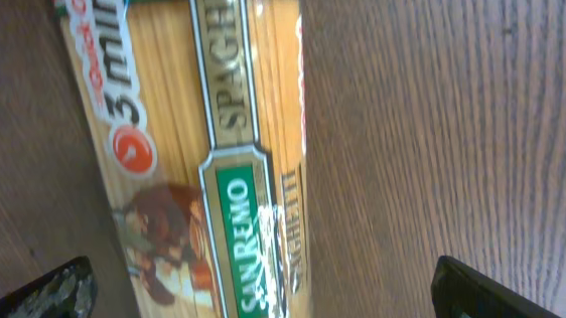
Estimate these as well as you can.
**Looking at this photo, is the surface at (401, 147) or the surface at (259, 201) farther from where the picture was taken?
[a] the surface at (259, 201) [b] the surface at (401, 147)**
[b] the surface at (401, 147)

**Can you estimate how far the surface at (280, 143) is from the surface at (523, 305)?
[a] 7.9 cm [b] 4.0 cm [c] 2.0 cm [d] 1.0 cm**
[a] 7.9 cm

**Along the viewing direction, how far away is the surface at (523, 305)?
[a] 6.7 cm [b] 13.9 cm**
[a] 6.7 cm

